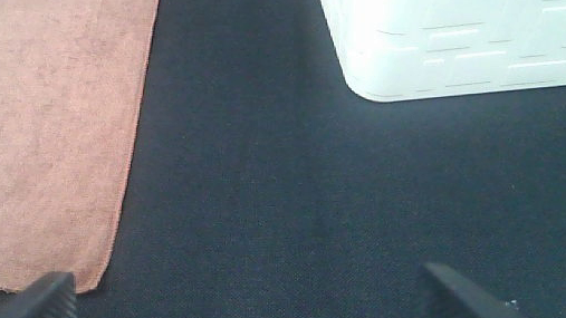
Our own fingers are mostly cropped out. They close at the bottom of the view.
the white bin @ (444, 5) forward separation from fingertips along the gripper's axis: 25.0 centimetres
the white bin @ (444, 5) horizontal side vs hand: right
